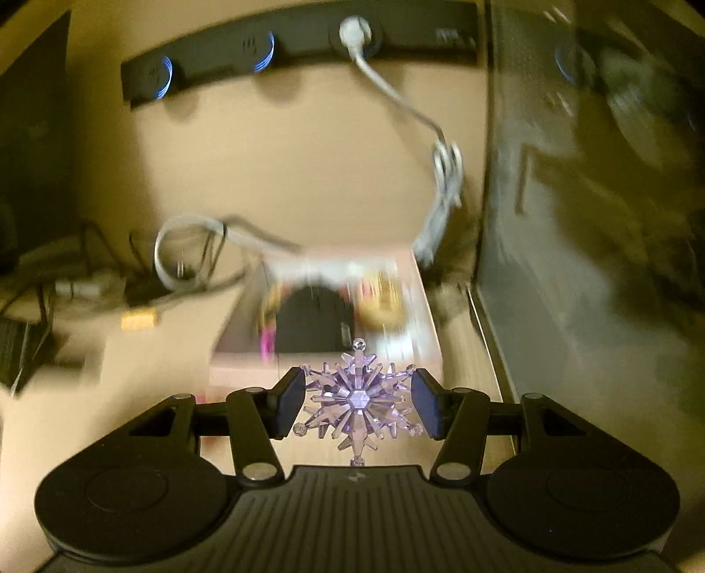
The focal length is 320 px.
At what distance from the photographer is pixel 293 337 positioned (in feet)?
0.905

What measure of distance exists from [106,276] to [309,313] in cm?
48.5

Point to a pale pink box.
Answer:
(425, 318)

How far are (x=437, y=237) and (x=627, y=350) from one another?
0.301 m

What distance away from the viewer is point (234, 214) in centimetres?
45.0

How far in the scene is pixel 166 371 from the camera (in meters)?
0.330

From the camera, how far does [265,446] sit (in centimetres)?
6.6

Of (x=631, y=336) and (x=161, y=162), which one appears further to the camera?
(x=161, y=162)

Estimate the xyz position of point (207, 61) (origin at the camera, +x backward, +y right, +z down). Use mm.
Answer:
(-318, -193, -310)

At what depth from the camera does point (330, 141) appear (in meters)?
0.387

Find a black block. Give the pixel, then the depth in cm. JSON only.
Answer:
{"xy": [315, 322], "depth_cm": 27.6}

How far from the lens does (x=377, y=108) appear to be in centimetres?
35.8

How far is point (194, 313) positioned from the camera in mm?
425

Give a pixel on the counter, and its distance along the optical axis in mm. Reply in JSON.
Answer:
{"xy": [168, 353], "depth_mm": 357}

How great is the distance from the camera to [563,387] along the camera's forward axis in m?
0.170

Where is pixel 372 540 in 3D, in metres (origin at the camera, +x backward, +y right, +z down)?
(-0.042, 0.003, 0.038)

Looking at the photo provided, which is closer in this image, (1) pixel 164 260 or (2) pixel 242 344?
(2) pixel 242 344

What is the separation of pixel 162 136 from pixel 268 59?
0.206 m

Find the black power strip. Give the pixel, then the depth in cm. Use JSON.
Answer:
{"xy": [300, 49], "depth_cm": 30.8}

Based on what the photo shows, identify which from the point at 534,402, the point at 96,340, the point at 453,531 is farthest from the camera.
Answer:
the point at 96,340

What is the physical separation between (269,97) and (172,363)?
35.1cm
